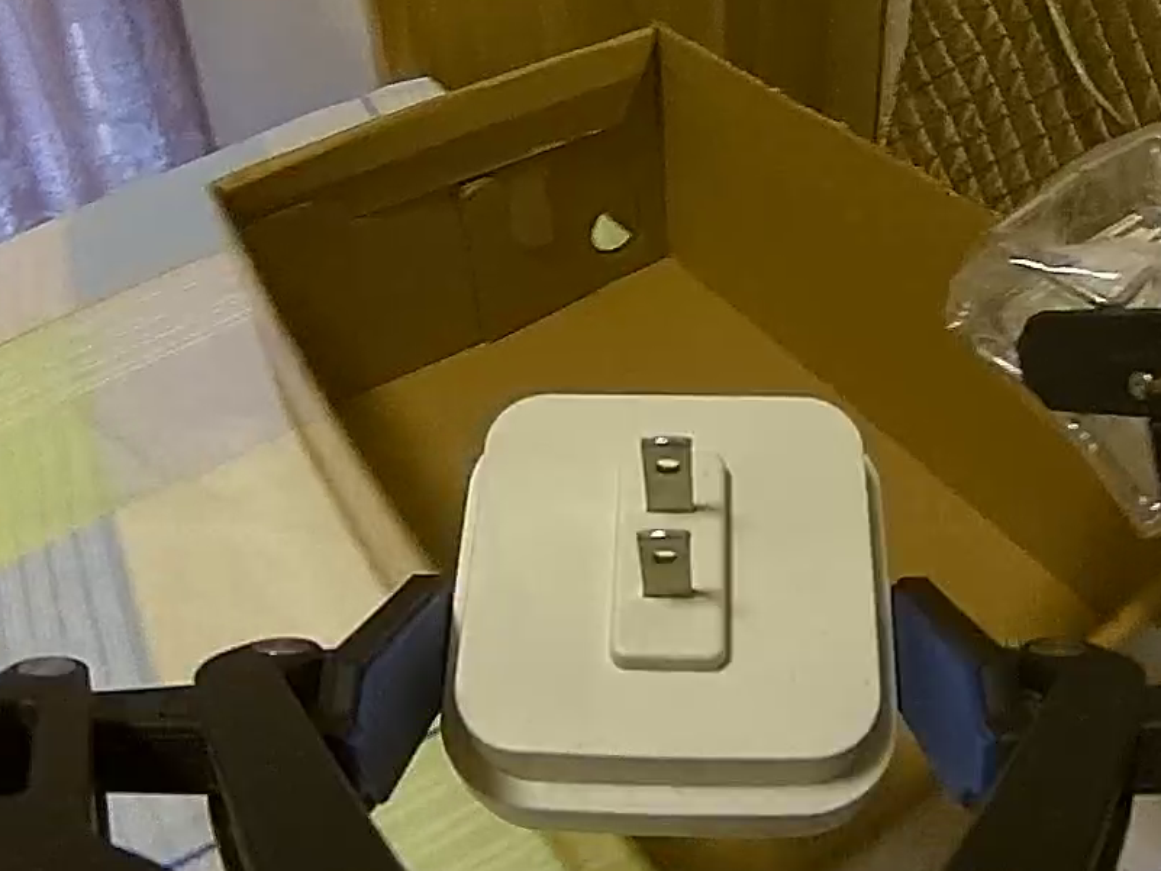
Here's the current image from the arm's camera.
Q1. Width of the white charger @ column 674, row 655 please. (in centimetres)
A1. About 5 cm, judging by the image.

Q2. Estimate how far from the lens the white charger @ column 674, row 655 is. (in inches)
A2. Estimated at 5 in.

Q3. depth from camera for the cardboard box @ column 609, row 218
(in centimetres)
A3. Approximately 51 cm.

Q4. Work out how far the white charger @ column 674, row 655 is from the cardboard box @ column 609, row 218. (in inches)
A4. They're about 16 in apart.

